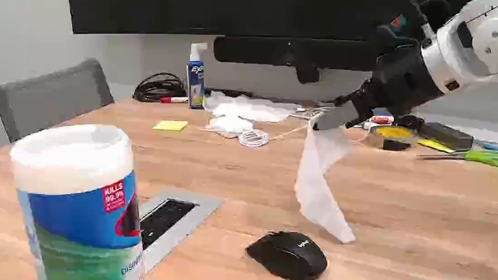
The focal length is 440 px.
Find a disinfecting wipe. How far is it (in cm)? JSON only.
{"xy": [73, 172], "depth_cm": 34.6}
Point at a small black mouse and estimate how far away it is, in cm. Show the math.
Location: (289, 255)
Endpoints: (265, 235), (317, 276)
Size in pixels = sqrt((317 - 265)^2 + (276 - 235)^2) = 66 px
Actual size: about 8.2 cm
Depth = focal length * actual size / size in pixels = 440 * 8.2 / 66 = 54.7 cm
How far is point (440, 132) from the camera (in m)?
0.97
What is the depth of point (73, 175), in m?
0.35
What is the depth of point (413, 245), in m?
0.60
